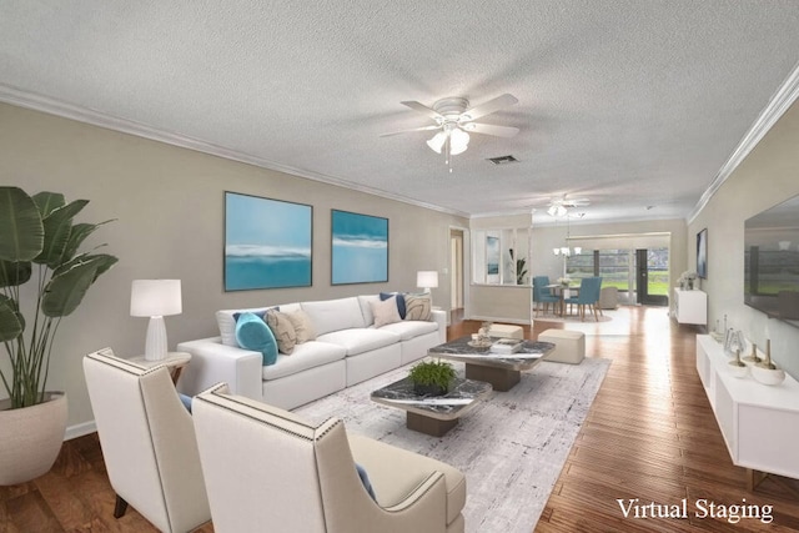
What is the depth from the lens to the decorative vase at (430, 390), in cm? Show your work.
Edges: (413, 389), (448, 391)
Real size across the view ≈ 26.8 cm
Size in pixels = √((448 - 413)² + (391 - 389)²) = 35 px
Focal length ≈ 380 px
Distance from the camera = focal length · real size / size in pixels = 380 · 26.8 / 35 = 291.0 cm
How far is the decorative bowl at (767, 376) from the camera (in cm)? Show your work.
Edges: (750, 371), (785, 378)
Real size across the view ≈ 22.3 cm
Size in pixels = √((785 - 750)² + (378 - 371)²) = 36 px
Distance from the camera = focal length · real size / size in pixels = 380 · 22.3 / 36 = 235.4 cm
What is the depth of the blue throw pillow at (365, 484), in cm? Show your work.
Edges: (357, 463), (375, 501)
Real size across the view ≈ 12.9 cm
Size in pixels = √((375 - 357)² + (501 - 463)²) = 42 px
Distance from the camera = focal length · real size / size in pixels = 380 · 12.9 / 42 = 116.7 cm
